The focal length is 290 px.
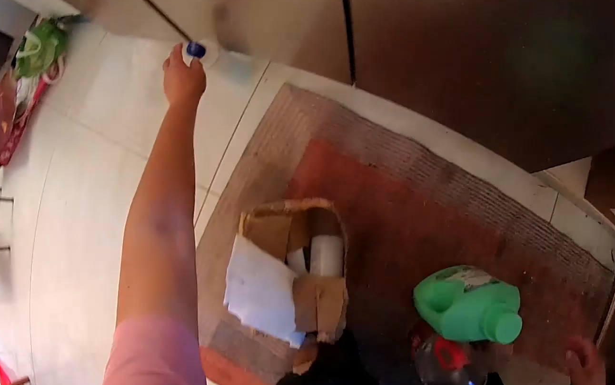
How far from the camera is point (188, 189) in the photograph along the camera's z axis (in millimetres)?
358

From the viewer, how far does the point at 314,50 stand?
65.3 centimetres

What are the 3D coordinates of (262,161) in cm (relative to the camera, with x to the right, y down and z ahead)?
(-10.1, -7.1, 66.1)

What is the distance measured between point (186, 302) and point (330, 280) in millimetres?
307

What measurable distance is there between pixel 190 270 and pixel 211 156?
455 mm

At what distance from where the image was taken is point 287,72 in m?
0.678

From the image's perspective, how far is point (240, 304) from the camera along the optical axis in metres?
0.437

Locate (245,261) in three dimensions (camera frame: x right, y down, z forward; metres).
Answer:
(-0.103, 0.114, 0.472)

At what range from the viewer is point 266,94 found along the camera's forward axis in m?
0.682

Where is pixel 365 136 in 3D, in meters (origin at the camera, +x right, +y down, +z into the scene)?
(0.125, -0.122, 0.622)

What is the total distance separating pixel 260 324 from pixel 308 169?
0.341 m

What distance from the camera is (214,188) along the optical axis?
68.2 cm

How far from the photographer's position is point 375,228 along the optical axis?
1.969 ft

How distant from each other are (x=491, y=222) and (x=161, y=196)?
0.644 meters

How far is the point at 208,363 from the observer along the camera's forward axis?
0.647 m

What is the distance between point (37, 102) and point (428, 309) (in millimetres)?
1686

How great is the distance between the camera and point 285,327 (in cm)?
46.8
